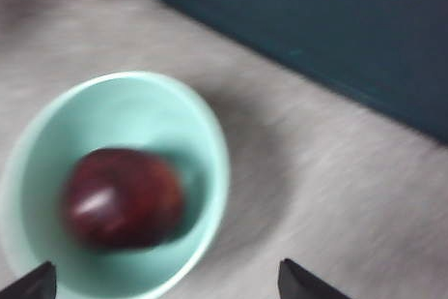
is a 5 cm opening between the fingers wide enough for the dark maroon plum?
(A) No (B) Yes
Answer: (A) No
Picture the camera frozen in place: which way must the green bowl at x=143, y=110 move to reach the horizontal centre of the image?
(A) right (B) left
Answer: (A) right
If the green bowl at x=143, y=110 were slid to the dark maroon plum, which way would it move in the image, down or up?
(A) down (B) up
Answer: (A) down
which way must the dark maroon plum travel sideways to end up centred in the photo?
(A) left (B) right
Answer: (B) right
